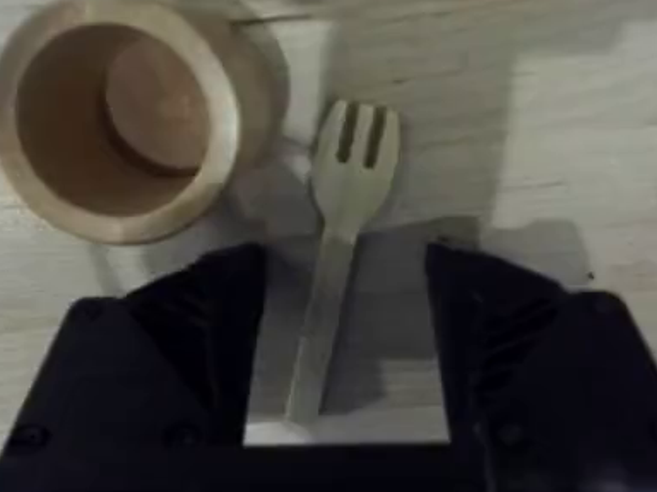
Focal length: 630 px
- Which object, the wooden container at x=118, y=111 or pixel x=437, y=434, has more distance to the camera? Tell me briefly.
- Pixel x=437, y=434, by depth.
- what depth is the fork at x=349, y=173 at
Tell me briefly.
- The depth is 19.4 centimeters.
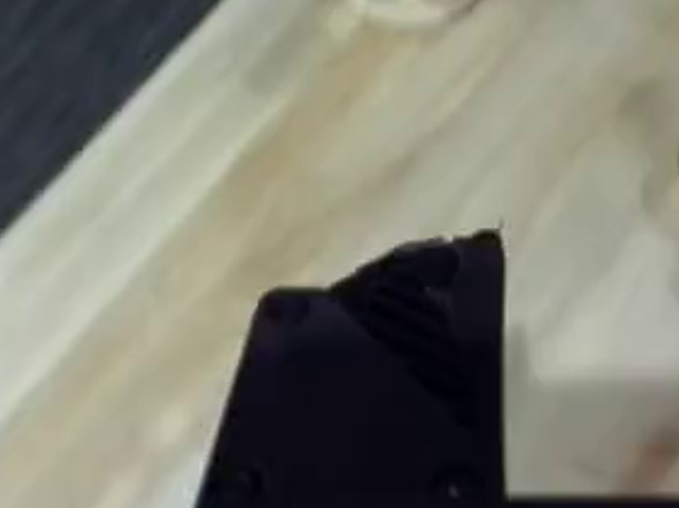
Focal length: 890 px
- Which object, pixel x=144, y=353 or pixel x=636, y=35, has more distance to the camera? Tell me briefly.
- Pixel x=636, y=35, by depth.
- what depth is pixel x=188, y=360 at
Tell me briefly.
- The depth is 35.3 centimeters.
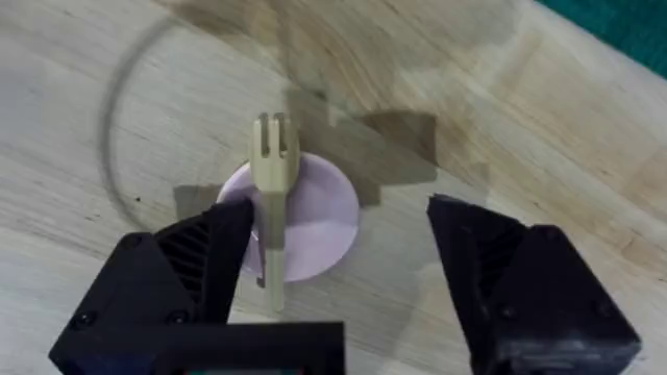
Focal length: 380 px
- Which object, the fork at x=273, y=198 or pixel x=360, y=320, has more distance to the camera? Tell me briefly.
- Pixel x=360, y=320, by depth.
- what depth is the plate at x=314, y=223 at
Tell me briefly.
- The depth is 22.0 centimeters.
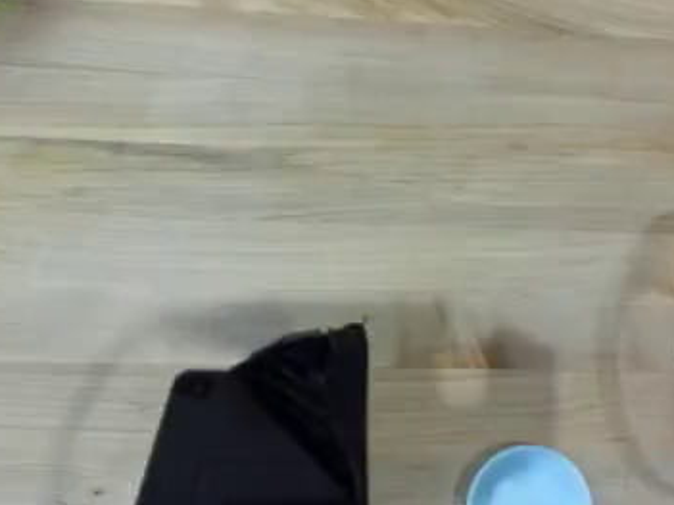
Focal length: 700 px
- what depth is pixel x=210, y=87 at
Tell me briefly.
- The depth is 46.1 centimeters.
